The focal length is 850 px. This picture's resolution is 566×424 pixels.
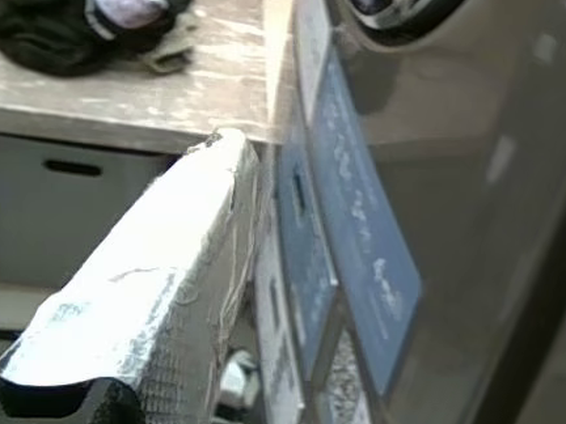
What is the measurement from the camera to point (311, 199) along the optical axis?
26.56 inches

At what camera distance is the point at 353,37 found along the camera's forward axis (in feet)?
1.931

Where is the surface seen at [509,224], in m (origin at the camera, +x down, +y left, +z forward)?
(0.006, -0.104, 0.388)

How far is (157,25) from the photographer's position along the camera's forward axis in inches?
47.55

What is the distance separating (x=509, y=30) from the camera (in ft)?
1.198

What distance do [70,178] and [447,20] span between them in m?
0.982

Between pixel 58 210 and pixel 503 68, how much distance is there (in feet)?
3.575

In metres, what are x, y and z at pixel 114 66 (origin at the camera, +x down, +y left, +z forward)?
(-0.201, 0.218, 1.252)

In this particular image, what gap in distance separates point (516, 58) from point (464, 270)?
0.113 m

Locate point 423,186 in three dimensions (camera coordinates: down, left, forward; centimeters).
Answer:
(-1.4, -7.4, 44.7)

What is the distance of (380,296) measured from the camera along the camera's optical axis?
1.671 feet

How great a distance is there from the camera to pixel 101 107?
1.194 m

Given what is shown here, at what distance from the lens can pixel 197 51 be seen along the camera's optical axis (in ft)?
4.376

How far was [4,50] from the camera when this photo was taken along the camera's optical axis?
123.2 cm

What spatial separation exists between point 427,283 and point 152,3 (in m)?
0.815

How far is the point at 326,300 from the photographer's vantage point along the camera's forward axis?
627mm
